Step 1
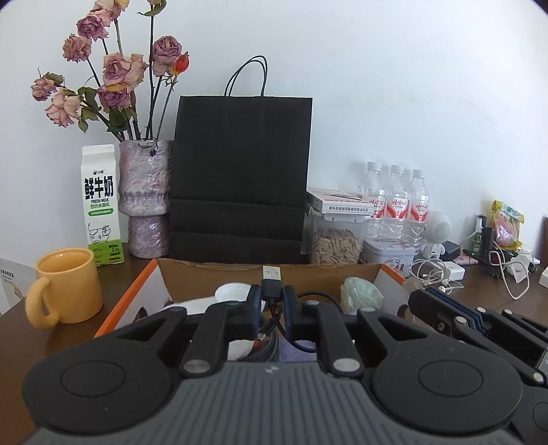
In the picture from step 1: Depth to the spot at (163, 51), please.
Roughly 31.4 cm
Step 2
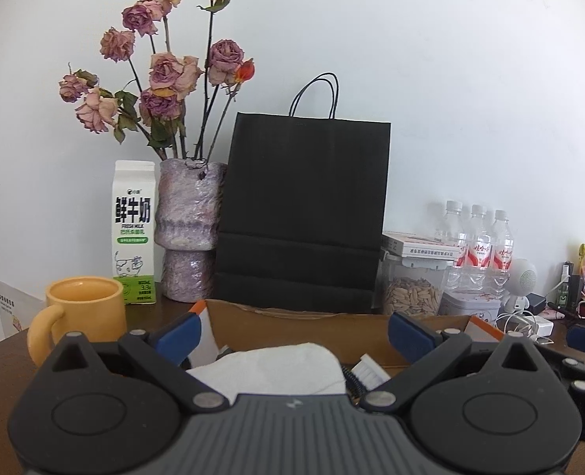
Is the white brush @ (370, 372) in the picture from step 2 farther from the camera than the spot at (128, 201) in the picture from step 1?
No
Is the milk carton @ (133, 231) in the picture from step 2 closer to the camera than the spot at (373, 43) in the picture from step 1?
Yes
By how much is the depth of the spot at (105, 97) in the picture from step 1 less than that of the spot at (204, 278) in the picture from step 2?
17.0 cm
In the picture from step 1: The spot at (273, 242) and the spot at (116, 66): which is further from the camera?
The spot at (273, 242)
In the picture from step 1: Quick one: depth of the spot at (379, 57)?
Roughly 49.2 cm
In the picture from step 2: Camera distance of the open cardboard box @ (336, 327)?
Roughly 30.7 cm
